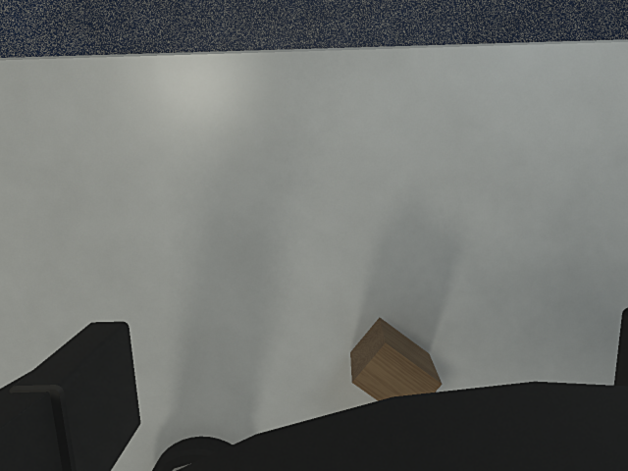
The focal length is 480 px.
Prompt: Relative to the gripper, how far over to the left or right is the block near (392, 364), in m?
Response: right: 0.03 m

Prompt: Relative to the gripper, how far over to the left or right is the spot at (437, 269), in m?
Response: right: 0.07 m

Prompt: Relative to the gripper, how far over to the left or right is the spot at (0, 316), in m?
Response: left: 0.27 m

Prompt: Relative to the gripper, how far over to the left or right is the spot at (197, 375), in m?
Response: left: 0.12 m

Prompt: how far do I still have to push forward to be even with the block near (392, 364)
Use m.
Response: 0.21 m

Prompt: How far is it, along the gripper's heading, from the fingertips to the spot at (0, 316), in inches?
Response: 11 in

